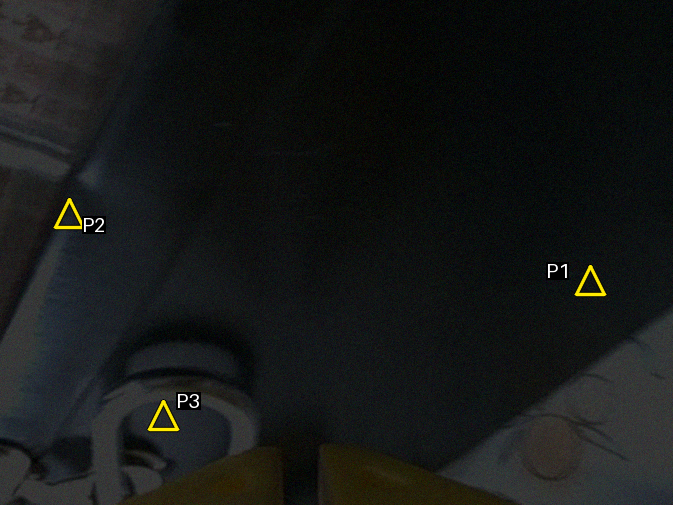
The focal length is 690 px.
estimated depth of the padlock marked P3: 109 mm
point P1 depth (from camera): 104 mm
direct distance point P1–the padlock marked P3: 68 mm
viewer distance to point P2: 83 mm
